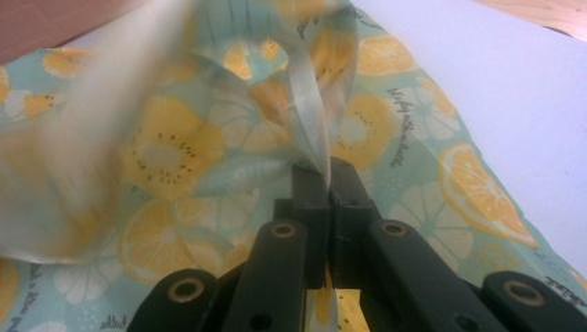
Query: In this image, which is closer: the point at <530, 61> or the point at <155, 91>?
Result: The point at <155, 91>.
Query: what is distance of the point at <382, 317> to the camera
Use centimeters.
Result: 6.5 cm.
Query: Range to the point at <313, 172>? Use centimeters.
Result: 10.1 cm.
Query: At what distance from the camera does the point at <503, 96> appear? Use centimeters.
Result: 21.6 cm.
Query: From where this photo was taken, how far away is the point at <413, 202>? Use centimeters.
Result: 13.4 cm.
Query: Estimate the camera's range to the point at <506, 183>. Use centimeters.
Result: 18.2 cm.
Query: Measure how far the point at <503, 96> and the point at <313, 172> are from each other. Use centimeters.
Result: 19.3 cm.
